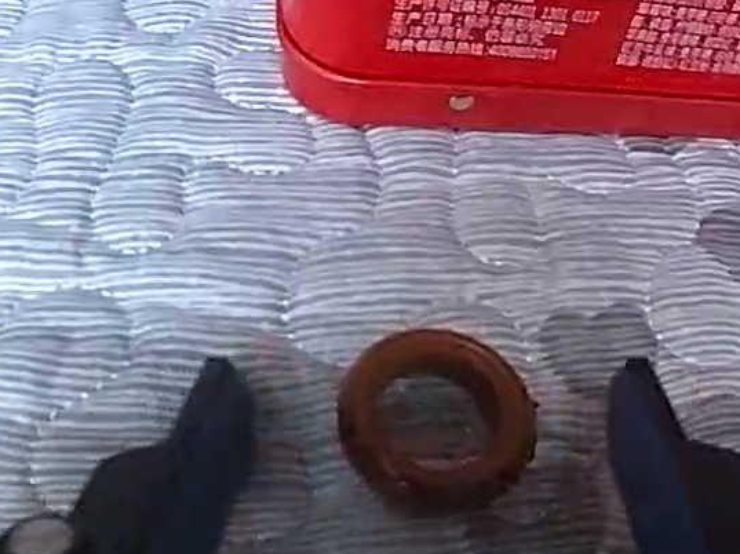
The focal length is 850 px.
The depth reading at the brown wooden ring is 0.126 metres.
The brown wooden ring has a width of 0.030 metres.
